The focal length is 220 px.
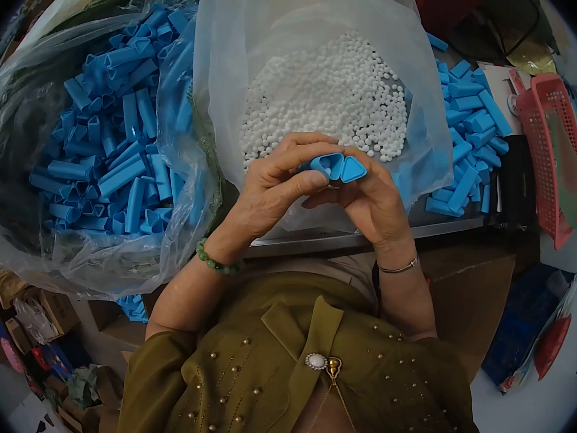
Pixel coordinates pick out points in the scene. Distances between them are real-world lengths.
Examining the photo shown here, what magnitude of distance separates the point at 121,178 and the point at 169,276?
0.18 m

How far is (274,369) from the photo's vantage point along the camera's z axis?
0.534 ft

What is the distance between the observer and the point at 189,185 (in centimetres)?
24.6

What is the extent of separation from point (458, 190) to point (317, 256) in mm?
291

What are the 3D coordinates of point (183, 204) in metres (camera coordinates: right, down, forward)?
(-0.128, -0.015, 0.252)

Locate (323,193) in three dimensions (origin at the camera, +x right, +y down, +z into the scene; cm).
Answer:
(4.2, -2.7, 26.1)

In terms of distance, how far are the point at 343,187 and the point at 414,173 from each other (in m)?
0.13

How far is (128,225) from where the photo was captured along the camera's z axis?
284 mm

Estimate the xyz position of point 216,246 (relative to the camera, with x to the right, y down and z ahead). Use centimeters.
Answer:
(-8.0, 3.2, 23.7)

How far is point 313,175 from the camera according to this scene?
20.9 cm

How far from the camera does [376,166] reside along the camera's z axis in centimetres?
22.0

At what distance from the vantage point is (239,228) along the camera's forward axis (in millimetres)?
227

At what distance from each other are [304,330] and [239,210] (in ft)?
0.45

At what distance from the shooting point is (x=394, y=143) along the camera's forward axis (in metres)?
0.33

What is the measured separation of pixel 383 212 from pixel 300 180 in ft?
0.29

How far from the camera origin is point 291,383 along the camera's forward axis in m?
0.15

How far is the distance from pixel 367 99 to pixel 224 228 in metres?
0.30

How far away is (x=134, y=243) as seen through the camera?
27.3 cm
